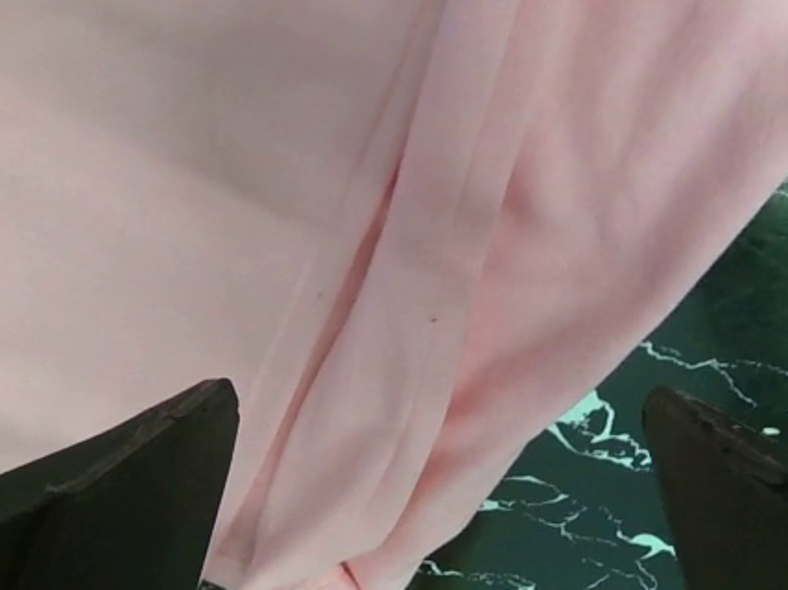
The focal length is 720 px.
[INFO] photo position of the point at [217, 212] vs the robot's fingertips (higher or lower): higher
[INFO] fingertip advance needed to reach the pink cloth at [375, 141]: 6 centimeters
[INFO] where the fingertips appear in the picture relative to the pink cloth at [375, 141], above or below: below
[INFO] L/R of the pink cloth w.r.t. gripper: left
